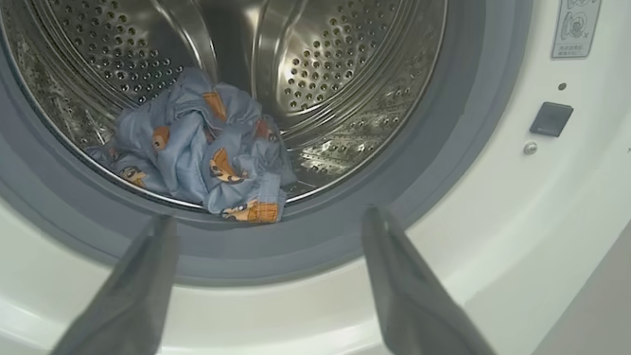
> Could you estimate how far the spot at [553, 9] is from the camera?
roughly 0.264 metres
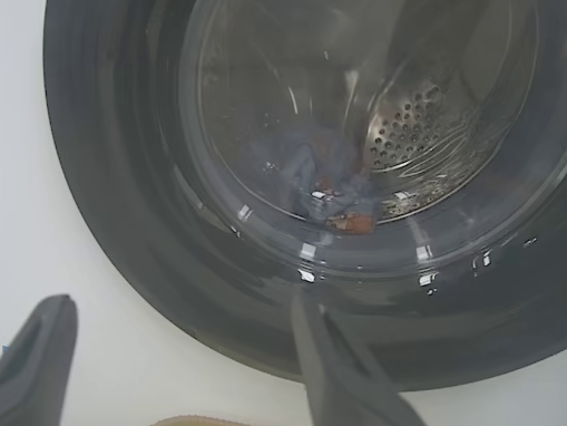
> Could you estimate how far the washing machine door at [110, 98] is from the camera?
roughly 0.399 metres
